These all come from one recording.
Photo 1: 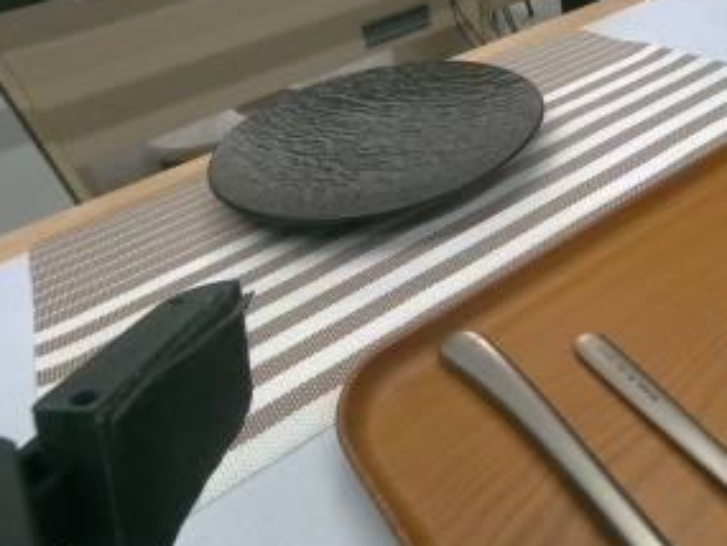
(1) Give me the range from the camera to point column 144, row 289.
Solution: ~30.1 cm.
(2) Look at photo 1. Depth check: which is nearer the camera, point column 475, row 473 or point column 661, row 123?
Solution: Point column 475, row 473.
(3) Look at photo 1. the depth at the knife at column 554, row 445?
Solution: ~16.2 cm.
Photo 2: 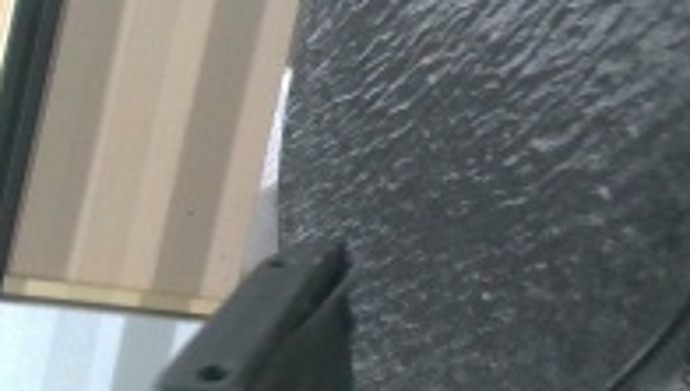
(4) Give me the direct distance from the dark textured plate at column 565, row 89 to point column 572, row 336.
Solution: ~6.0 cm.
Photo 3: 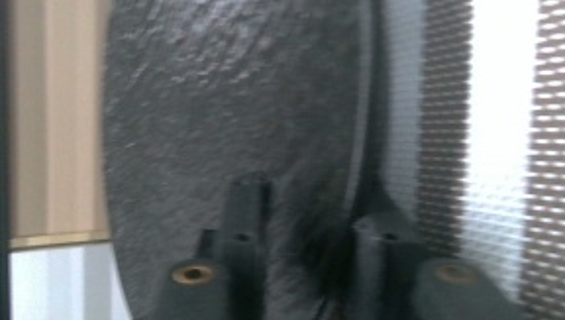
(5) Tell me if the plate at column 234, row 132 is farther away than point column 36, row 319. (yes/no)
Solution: No.
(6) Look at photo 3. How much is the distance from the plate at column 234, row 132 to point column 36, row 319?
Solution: ~120.2 cm.
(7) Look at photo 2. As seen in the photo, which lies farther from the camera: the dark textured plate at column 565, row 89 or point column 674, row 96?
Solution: The dark textured plate at column 565, row 89.
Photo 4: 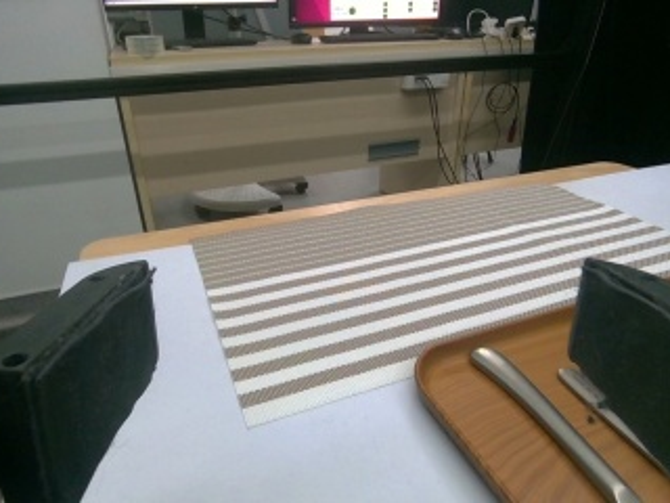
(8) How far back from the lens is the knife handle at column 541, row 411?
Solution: ~24.3 cm.
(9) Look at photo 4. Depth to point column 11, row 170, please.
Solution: ~118.6 cm.
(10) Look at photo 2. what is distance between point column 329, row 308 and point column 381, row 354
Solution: ~10.6 cm.
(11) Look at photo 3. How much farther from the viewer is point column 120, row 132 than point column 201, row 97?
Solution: ~6.4 cm.
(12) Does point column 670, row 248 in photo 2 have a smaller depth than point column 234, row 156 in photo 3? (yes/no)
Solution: Yes.
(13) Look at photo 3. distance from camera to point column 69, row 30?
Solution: ~113.1 cm.
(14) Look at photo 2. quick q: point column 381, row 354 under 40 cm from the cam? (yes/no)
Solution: Yes.
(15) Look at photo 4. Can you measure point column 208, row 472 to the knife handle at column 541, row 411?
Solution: ~17.3 cm.
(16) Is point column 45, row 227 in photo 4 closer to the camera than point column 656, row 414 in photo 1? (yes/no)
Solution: No.
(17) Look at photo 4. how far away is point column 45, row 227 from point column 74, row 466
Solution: ~146.0 cm.
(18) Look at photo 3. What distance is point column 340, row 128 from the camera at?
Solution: ~9.2 cm.
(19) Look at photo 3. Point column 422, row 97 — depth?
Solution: ~9.1 cm.
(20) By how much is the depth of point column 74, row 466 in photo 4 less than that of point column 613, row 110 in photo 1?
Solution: 27.1 cm.
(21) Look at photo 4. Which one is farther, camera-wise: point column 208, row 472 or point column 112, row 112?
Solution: Point column 112, row 112.
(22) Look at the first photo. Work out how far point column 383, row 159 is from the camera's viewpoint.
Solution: ~33.6 cm.
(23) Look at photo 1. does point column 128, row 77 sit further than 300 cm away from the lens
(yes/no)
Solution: No.
